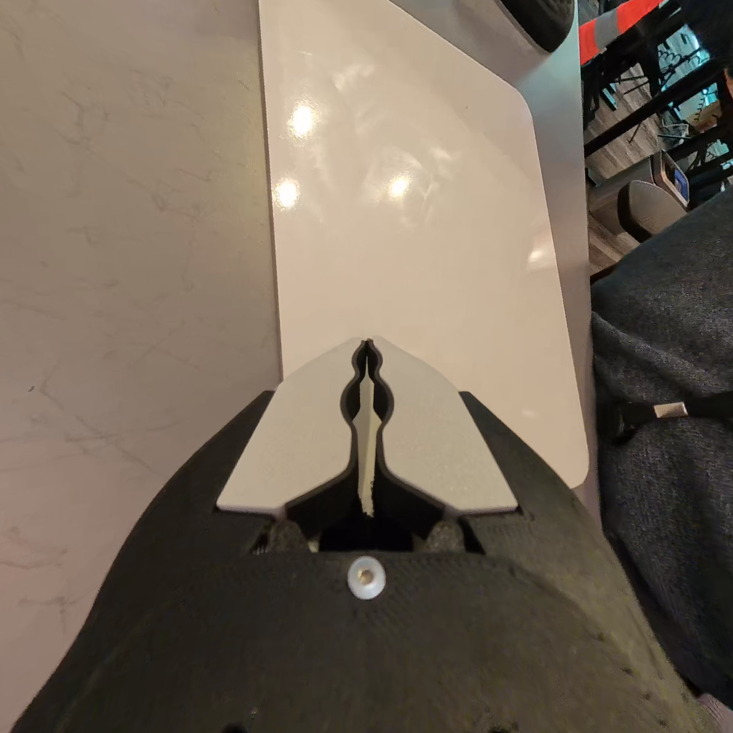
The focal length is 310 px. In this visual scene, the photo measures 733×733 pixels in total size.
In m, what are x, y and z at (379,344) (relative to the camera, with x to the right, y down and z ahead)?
(0.005, -0.008, 0.118)

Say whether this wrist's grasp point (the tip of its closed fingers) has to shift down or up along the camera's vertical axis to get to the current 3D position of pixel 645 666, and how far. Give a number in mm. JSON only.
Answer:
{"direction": "down", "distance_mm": 53}

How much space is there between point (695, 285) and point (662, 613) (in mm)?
233

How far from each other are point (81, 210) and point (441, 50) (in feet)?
0.820

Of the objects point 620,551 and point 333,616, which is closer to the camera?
point 333,616

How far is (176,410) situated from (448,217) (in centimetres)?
18.2

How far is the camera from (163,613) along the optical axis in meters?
0.045

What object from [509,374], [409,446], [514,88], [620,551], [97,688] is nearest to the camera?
[97,688]

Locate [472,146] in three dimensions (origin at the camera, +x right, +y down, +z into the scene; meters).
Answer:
(0.074, -0.155, 0.216)

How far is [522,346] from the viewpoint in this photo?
0.699 ft

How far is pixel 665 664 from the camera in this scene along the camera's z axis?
4.4 cm

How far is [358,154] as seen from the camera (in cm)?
16.5

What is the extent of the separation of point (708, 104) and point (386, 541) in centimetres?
585.8

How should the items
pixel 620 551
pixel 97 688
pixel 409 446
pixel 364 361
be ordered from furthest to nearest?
pixel 620 551
pixel 364 361
pixel 409 446
pixel 97 688

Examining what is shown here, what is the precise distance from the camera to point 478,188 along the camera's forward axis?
8.41 inches

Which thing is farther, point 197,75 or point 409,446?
point 197,75

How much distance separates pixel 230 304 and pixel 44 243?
0.056 metres

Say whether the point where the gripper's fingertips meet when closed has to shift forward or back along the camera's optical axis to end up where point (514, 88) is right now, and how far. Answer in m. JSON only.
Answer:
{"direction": "forward", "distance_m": 0.114}

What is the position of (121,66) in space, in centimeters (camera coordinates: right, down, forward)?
(-9.1, -11.2, 11.5)

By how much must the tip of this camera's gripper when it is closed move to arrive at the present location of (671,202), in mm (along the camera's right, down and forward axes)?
(405, -207, 266)

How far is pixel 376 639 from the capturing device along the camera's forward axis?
0.140ft

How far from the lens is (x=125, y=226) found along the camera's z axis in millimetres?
108

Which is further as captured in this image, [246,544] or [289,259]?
[289,259]

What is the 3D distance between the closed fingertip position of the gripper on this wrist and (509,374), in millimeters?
112

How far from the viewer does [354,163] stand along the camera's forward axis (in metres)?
0.162

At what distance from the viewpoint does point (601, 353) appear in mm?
264

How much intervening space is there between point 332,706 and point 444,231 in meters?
0.204
